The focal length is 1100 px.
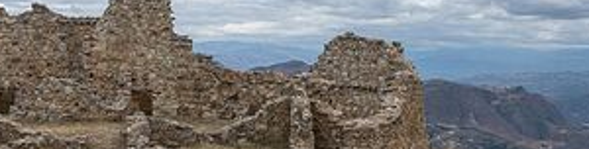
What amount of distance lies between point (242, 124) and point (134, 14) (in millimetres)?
6665

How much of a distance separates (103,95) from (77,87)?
106cm

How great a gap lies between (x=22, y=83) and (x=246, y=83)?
6.77 m

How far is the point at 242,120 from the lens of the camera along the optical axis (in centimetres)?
2825

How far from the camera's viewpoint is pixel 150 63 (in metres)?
33.0

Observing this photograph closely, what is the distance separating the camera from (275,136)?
92.0ft

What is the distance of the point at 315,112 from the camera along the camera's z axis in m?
27.8

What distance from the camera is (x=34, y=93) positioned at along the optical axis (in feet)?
102

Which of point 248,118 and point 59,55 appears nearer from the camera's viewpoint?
point 248,118

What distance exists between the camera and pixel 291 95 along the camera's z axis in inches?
1139

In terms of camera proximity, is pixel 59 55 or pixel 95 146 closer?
pixel 95 146

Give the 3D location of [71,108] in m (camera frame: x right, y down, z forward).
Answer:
(-6.31, 0.97, 31.16)

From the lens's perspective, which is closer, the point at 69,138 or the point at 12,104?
the point at 69,138

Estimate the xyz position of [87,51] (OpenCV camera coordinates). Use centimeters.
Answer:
(-628, -68, 3339)

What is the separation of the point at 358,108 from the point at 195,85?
562 cm

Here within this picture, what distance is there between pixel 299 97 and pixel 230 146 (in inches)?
84.5

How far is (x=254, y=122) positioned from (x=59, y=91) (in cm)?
643

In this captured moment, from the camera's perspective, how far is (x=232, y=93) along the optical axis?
1282 inches

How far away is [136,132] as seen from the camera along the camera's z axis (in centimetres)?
2629

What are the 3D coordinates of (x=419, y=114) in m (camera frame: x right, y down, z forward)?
(3.52, 1.14, 31.21)

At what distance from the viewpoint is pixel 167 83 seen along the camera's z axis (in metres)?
33.1
